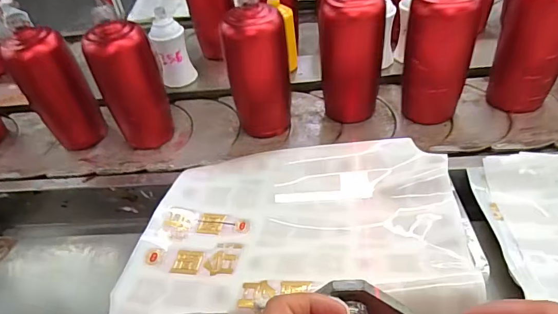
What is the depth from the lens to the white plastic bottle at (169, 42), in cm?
67.8
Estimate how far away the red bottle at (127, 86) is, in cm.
57.6
